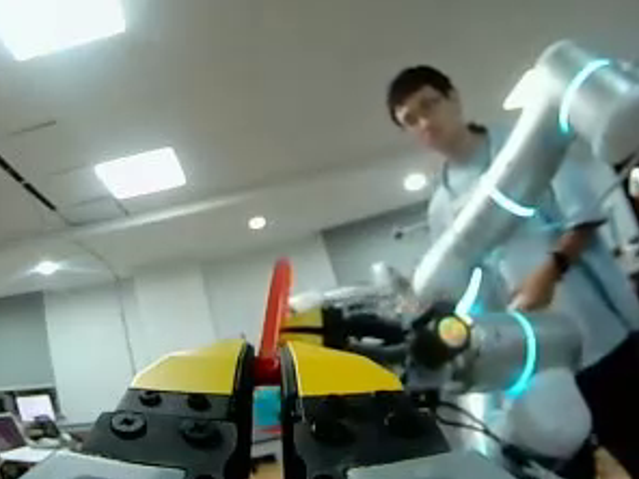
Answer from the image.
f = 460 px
The z-distance from the camera to the point at (x=324, y=270) is 504 centimetres.
Measured point to point, the point at (x=324, y=270) and the point at (x=381, y=210) are 93 centimetres apart.
From the viewpoint of this photo, the point at (x=560, y=7) is 282 centimetres away.
Seen from the camera, the point at (x=614, y=137) lies at a depth of 50 centimetres.
The depth offset of the point at (x=195, y=266) relative to the point at (x=57, y=251) is 111 centimetres.
Measured from the camera, the closer of the point at (x=381, y=210) and the point at (x=193, y=206) is the point at (x=193, y=206).
